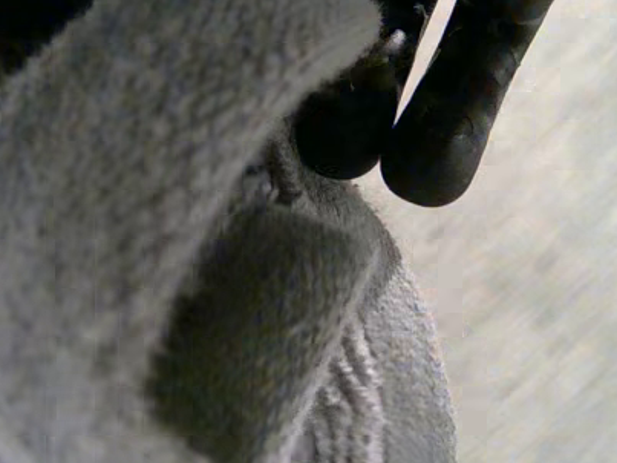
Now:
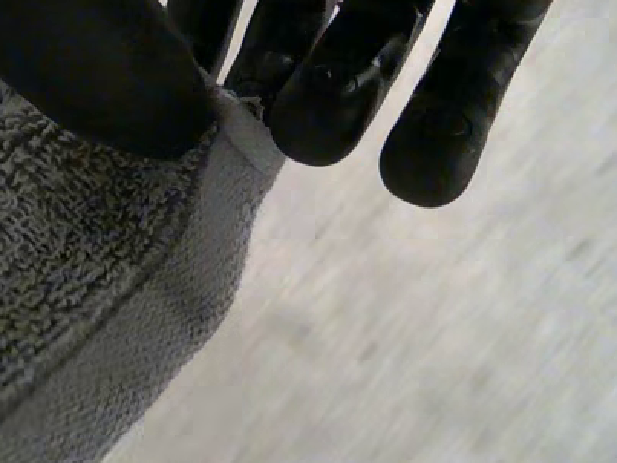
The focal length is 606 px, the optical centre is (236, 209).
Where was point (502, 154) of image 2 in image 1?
[581, 44]
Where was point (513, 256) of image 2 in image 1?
[586, 147]
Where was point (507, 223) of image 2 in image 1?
[582, 114]
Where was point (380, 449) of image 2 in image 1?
[446, 322]
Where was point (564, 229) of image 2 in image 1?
out of view
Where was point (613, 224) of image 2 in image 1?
out of view
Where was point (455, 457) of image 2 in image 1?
[517, 332]
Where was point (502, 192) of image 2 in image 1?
[579, 83]
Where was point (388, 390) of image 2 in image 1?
[455, 269]
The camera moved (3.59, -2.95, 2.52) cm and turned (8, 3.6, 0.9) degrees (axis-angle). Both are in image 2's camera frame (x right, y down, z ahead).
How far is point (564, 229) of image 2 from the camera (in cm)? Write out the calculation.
Match in image 1: out of view, so can't triangulate
Depth ≈ 63.4 cm
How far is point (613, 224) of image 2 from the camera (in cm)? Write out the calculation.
Match in image 1: out of view, so can't triangulate
Depth ≈ 64.6 cm
